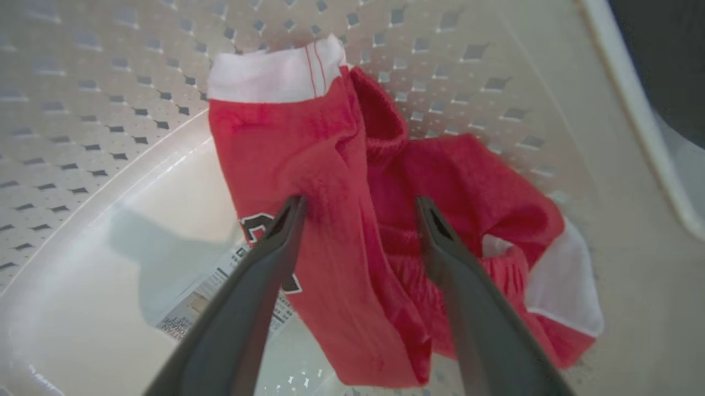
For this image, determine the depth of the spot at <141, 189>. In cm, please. 14.4 cm
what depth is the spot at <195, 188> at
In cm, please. 15.8 cm
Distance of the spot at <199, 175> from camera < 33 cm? yes
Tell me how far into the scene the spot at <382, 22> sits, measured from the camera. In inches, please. 3.7 in
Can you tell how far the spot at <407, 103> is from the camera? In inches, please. 5.1 in
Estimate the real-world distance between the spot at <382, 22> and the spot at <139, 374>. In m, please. 0.238 m
